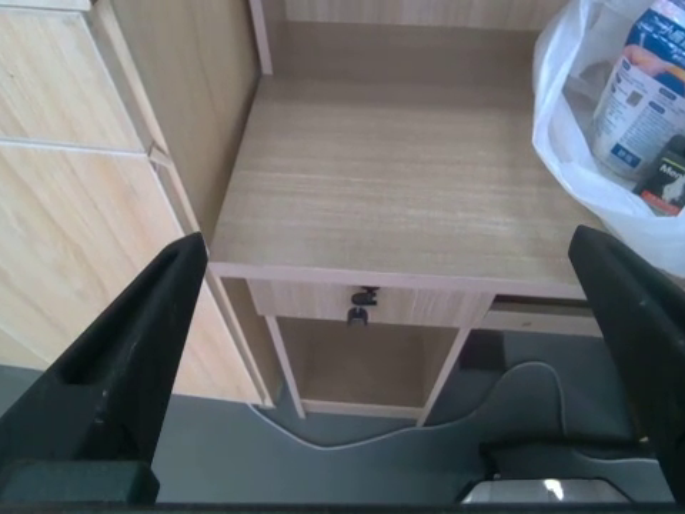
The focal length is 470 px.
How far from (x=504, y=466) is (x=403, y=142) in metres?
0.805

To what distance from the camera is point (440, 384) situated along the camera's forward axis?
84.3 cm

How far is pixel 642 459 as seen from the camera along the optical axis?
104.6 centimetres

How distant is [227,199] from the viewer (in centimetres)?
53.7

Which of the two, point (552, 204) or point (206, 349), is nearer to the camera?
point (552, 204)

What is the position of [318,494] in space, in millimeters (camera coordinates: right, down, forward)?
(-50, 520, 1015)

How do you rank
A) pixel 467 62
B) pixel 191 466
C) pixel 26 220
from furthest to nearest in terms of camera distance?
pixel 191 466
pixel 467 62
pixel 26 220

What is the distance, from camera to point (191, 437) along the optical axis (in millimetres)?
1084

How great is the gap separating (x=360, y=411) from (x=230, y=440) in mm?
309

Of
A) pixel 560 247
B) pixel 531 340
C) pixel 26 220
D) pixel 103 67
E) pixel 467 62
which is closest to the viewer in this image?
pixel 103 67

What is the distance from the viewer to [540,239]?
504 mm

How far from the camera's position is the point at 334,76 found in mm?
670

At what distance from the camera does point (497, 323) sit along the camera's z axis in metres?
0.588

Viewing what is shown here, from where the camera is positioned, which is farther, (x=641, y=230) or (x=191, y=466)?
(x=191, y=466)

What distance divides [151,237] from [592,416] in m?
1.062

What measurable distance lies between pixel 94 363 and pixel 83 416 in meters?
0.016

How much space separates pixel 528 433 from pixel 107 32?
1.107 m

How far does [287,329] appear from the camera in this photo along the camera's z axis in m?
0.749

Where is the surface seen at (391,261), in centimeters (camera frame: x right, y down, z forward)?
(5.2, 0.6, 48.7)

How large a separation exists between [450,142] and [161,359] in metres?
0.546

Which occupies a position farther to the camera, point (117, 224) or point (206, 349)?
point (206, 349)

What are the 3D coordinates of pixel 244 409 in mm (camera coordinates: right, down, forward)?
(-232, 365, 1117)

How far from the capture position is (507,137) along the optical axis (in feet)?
1.958
